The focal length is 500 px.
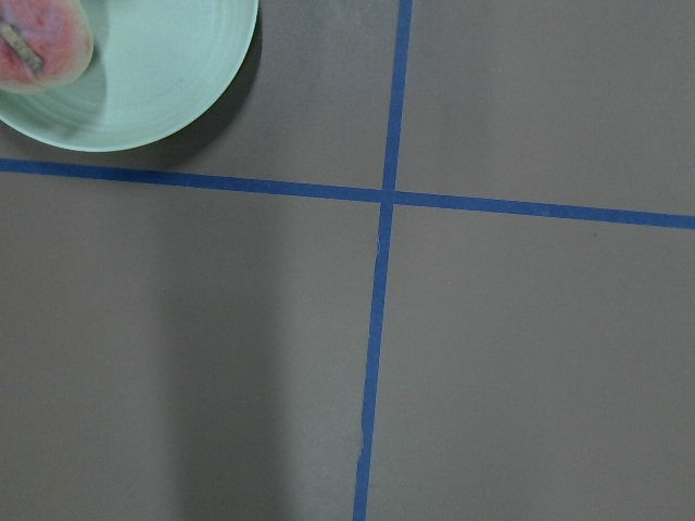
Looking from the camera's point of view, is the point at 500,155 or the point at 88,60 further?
the point at 500,155

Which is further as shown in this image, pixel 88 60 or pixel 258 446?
pixel 258 446

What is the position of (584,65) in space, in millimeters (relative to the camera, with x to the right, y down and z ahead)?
(190, -155, 402)

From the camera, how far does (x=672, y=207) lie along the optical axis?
41.0cm

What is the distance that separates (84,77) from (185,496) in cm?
34.5

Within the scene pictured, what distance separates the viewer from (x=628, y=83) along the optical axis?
0.403 meters

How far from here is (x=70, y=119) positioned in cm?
38.2

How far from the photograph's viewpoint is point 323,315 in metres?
0.408

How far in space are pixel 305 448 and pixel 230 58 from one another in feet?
1.037

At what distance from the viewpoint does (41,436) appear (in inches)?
16.05

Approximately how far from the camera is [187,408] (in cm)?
40.9

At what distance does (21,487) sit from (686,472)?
559mm

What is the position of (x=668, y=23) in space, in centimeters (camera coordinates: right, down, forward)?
(25.9, -19.0, 40.2)

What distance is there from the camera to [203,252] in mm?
402

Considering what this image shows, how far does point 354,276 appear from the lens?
0.407 metres

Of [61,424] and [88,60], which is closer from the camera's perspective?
[88,60]

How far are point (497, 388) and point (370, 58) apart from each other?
0.943ft

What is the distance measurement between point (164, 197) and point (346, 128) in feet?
0.509

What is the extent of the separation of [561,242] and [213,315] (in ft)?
0.951

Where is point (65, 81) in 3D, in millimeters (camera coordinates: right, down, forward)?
(-196, -123, 346)

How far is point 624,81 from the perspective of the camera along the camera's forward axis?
403 millimetres
